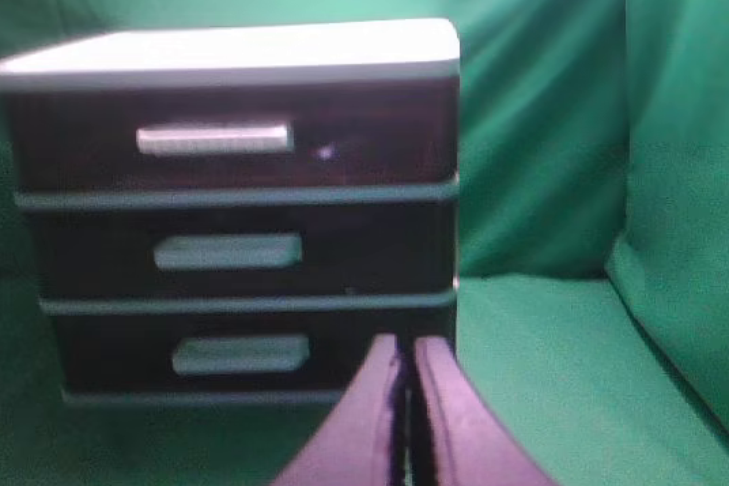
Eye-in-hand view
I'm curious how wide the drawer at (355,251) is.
About 3in
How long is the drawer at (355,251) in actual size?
About 12in
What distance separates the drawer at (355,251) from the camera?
About 20in
